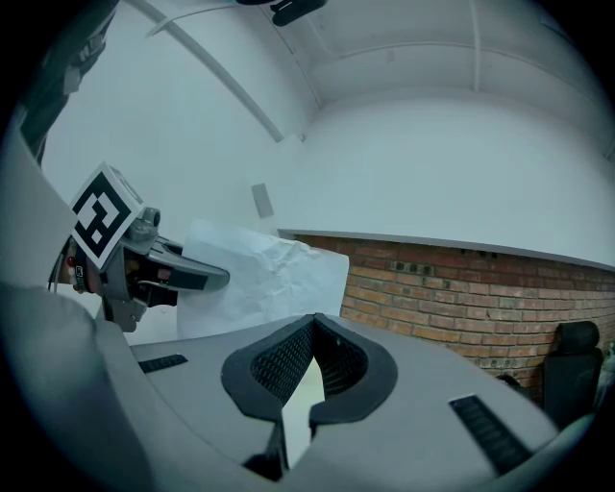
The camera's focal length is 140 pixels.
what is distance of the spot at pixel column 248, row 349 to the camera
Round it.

approximately 0.06 meters

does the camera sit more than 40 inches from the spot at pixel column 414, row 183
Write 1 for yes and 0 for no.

0

